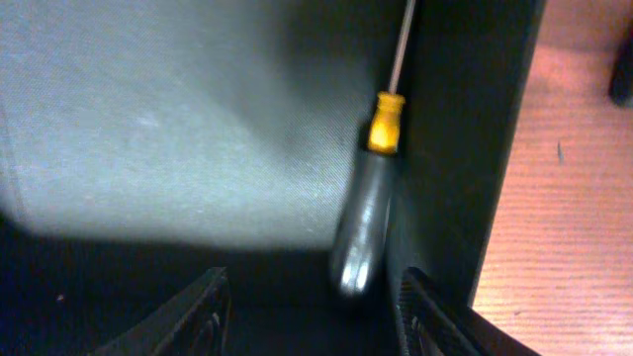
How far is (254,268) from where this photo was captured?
0.16 m

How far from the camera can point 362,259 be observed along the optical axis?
0.15 metres

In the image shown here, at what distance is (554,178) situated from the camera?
0.515 ft

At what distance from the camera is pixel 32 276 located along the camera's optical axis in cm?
16.0

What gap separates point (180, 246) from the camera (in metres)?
0.16

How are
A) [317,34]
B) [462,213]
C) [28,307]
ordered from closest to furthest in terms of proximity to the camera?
[462,213]
[317,34]
[28,307]

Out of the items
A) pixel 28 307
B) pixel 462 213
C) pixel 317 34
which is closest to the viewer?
pixel 462 213

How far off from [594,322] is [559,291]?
0.03 m

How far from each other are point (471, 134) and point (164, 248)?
144 mm

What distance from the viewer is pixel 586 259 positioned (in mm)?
170

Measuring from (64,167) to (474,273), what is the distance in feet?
0.56

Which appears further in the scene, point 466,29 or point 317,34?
point 317,34

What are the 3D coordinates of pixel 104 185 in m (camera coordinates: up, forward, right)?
(-0.004, 0.148, -0.098)

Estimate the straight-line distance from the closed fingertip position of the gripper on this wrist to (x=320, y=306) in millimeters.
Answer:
81

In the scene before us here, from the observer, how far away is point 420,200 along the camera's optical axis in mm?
115

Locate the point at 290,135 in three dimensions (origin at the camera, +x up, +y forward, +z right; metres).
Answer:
(0.018, 0.145, -0.010)

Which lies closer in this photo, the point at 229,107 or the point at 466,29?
the point at 466,29

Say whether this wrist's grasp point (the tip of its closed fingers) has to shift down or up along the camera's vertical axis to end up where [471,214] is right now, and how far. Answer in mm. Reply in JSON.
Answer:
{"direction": "up", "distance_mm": 25}

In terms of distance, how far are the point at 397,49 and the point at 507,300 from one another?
14.7 centimetres

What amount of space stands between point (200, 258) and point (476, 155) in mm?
134

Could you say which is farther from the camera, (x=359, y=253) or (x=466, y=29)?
(x=359, y=253)

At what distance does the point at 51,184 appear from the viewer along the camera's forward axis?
14.7 cm

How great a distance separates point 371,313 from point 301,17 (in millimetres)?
142

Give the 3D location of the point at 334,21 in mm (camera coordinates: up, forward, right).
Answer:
(64, 132, 9)

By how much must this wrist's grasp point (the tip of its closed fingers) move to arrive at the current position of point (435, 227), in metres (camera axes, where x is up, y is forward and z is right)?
(0.018, 0.007, 0.039)

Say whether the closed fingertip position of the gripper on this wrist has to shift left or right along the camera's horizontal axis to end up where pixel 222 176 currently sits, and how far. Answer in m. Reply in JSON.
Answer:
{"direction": "left", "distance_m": 0.042}

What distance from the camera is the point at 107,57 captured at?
0.437 feet
